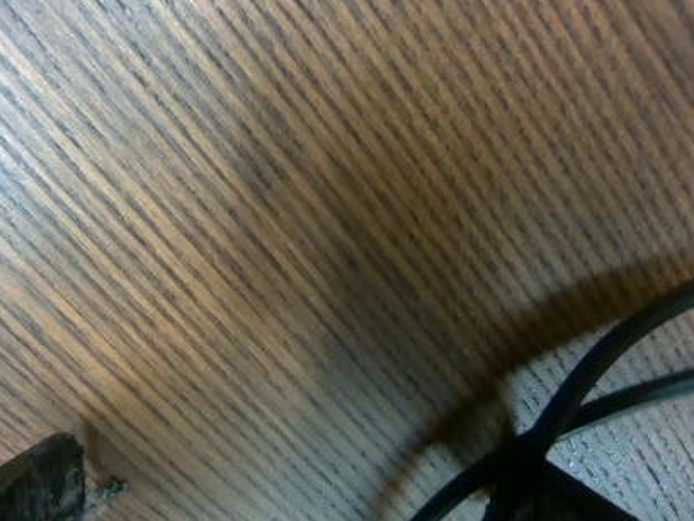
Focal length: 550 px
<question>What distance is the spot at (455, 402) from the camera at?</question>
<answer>Around 9.3 cm.</answer>
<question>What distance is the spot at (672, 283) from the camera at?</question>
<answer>Around 8.6 cm.</answer>
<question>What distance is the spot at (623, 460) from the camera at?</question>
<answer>Around 9.9 cm.</answer>
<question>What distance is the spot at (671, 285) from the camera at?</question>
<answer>Around 8.6 cm.</answer>
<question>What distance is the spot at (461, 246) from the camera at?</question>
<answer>Around 8.3 cm.</answer>
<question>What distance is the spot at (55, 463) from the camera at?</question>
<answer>Around 8.1 cm.</answer>
